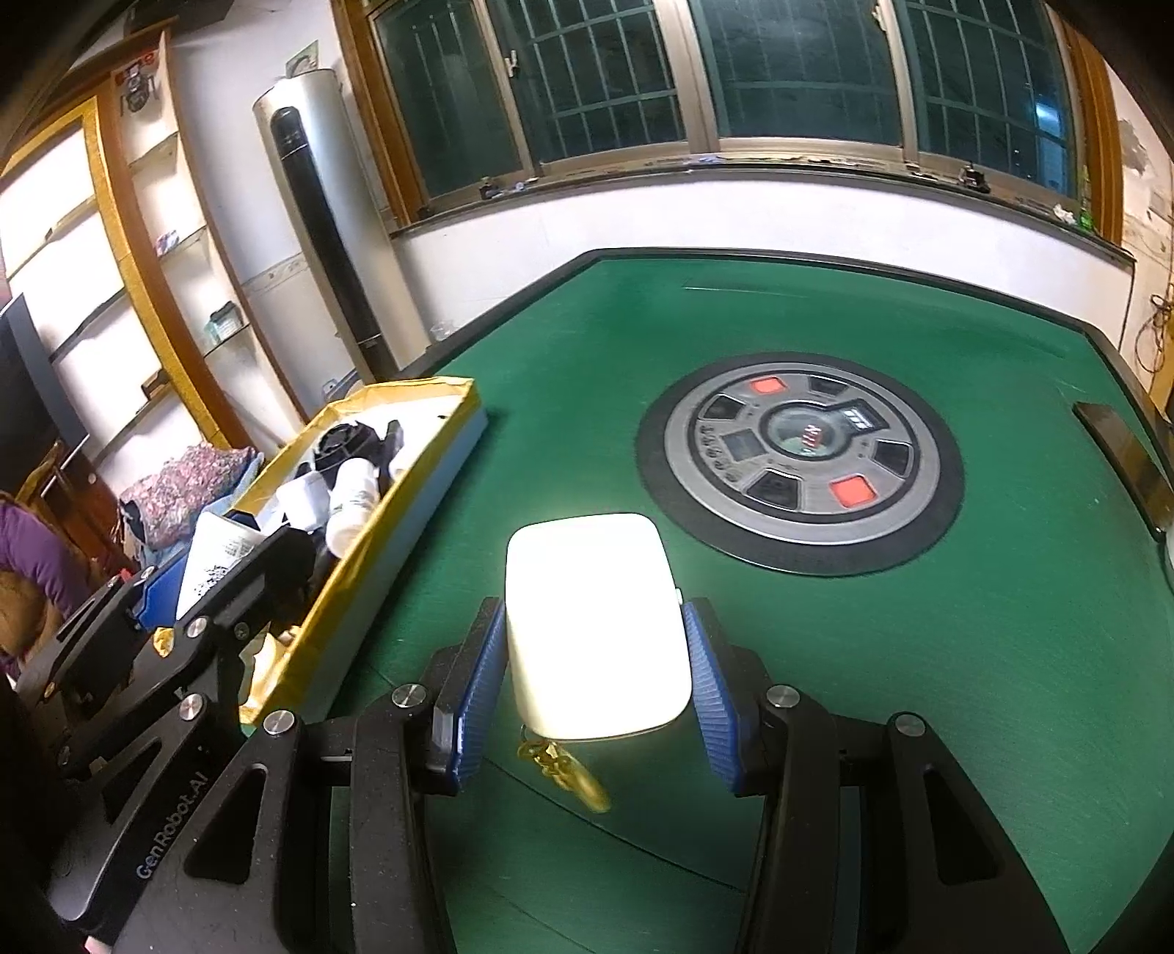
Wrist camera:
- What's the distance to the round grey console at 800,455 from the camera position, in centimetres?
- It's about 25.7 centimetres away.
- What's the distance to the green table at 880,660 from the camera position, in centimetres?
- It's about 15.8 centimetres away.
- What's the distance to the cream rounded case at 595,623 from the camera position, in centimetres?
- It's about 10.6 centimetres away.
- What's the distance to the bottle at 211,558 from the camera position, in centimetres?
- It's about 9.3 centimetres away.
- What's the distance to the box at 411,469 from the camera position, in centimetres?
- It's about 26.0 centimetres away.
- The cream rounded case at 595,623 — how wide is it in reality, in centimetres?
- Close to 4.4 centimetres.
